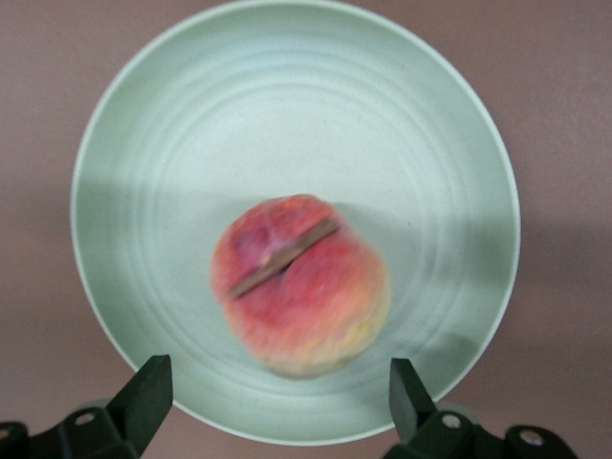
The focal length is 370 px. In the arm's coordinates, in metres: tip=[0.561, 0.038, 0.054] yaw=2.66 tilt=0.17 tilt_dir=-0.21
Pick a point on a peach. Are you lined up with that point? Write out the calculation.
Peach: pixel (313, 316)
Where the gripper would land: (286, 359)
Error right in the picture ≈ 0.013 m
Error up in the picture ≈ 0.021 m
Picture right, in the arm's axes = (cos(yaw), sin(yaw)) = (cos(2.66), sin(2.66)) = (-0.886, 0.463)
Picture up, in the arm's axes = (-sin(yaw), cos(yaw)) = (-0.463, -0.886)
Move = error right · picture right + error up · picture up = 0.013 · (-0.886, 0.463) + 0.021 · (-0.463, -0.886) = (-0.021, -0.013) m
New position = tip + move = (0.561, 0.038) + (-0.021, -0.013) = (0.540, 0.025) m
Length of the move = √((-0.021)² + (-0.013)²) = 0.025 m
Lined up (within 0.02 m)? 0.025 ≥ 0.02, so no
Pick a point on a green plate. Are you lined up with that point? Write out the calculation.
Green plate: pixel (260, 100)
Where the gripper would land: (286, 359)
Error right in the picture ≈ -0.020 m
Error up in the picture ≈ 0.123 m
Picture right, in the arm's axes = (cos(yaw), sin(yaw)) = (cos(2.66), sin(2.66)) = (-0.886, 0.463)
Picture up, in the arm's axes = (-sin(yaw), cos(yaw)) = (-0.463, -0.886)
Move = error right · picture right + error up · picture up = -0.020 · (-0.886, 0.463) + 0.123 · (-0.463, -0.886) = (-0.039, -0.118) m
New position = tip + move = (0.561, 0.038) + (-0.039, -0.118) = (0.522, -0.080) m
Length of the move = √((-0.039)² + (-0.118)²) = 0.124 m
Lined up (within 0.02 m)? 0.124 ≥ 0.02, so no
